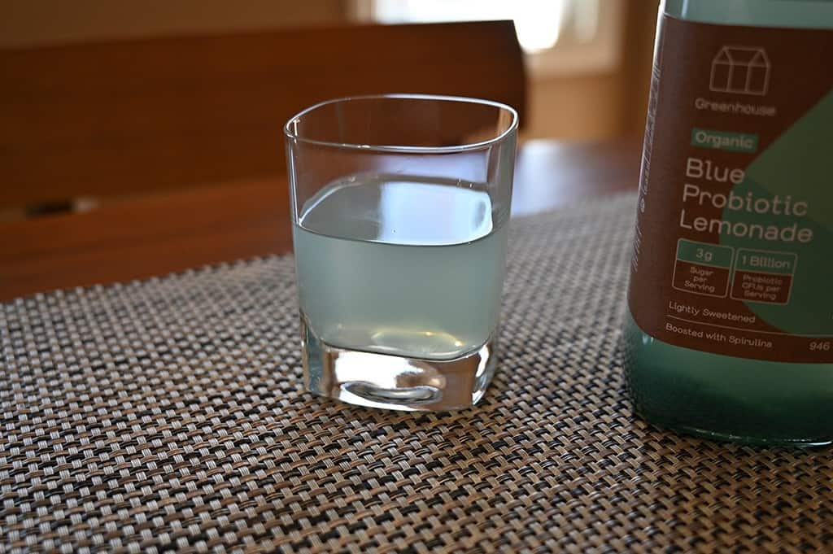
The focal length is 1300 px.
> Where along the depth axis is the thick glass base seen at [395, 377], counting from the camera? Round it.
42 centimeters.
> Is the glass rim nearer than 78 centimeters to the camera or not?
Yes.
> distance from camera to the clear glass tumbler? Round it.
41 centimeters.
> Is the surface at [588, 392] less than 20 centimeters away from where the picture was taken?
No.
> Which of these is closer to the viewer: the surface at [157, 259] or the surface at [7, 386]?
The surface at [7, 386].
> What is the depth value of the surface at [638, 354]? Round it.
41 centimeters.
